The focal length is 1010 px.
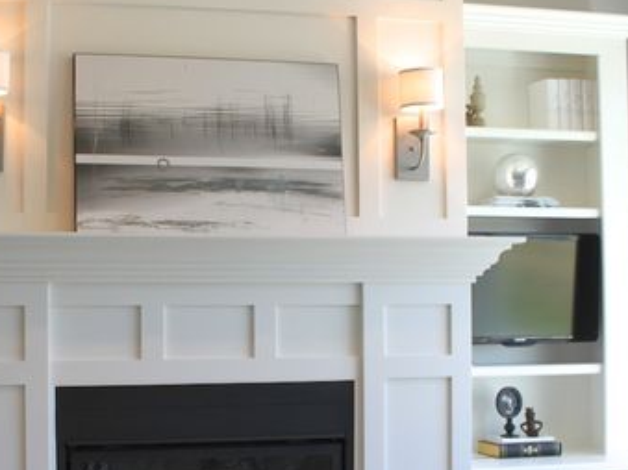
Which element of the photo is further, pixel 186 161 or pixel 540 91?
pixel 540 91

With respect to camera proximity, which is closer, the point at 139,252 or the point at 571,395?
the point at 139,252

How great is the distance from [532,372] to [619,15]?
4.72 feet

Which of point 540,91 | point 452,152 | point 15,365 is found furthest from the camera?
point 540,91

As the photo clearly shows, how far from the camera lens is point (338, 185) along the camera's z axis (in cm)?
321

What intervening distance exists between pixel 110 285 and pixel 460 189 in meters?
1.20

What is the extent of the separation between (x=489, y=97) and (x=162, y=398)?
1.98 metres

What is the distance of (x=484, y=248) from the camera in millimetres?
3208

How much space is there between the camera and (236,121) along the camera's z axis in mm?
3146

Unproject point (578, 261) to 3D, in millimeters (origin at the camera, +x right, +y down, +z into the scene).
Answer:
(1018, 108, 4048)

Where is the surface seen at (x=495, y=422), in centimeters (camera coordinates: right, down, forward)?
(72, 75, 409)

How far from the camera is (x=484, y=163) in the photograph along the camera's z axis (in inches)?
164

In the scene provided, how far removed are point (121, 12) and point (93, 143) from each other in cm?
44

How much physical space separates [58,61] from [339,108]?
0.89 meters

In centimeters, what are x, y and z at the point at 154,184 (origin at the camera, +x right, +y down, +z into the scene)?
(-48, -15, 302)

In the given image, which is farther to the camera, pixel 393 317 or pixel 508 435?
pixel 508 435

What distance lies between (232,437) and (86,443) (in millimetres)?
446

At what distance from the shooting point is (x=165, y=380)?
2.99m

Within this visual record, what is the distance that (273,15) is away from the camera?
3.27m

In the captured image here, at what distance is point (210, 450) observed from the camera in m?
3.05

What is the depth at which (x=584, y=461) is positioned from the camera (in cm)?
377

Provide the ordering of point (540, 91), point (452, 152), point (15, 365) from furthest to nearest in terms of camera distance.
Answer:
point (540, 91), point (452, 152), point (15, 365)

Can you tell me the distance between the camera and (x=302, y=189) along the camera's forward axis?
10.4 ft
